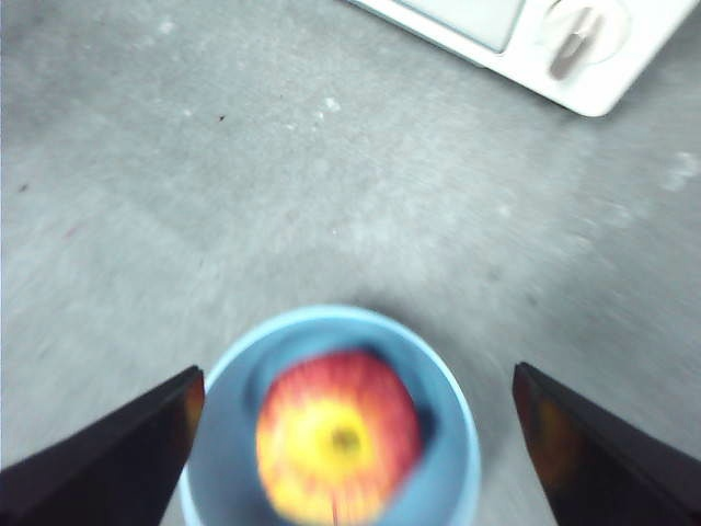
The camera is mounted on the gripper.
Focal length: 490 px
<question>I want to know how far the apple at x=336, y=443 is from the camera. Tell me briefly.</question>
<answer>About 7.7in from the camera.</answer>
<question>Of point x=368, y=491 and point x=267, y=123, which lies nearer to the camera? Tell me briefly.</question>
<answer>Going with point x=368, y=491.</answer>
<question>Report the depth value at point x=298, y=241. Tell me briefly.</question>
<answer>About 11.2in from the camera.</answer>
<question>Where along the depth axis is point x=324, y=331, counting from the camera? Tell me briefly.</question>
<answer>Maybe 8.9in.</answer>
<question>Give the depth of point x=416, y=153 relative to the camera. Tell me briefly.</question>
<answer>Close to 11.9in.</answer>
